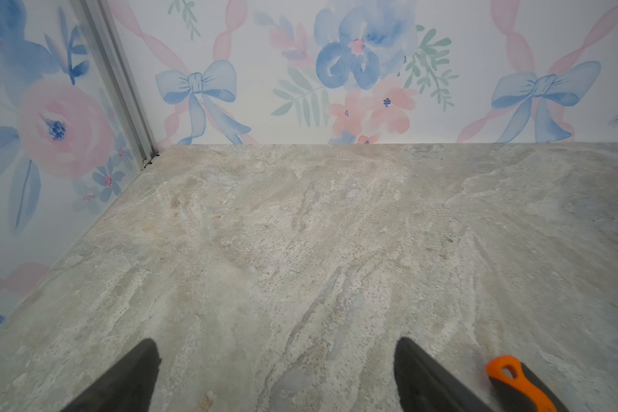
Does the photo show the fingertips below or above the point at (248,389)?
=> Above.
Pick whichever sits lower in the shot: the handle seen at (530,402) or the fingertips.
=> The handle seen at (530,402).
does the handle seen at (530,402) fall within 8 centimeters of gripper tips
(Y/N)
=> N.
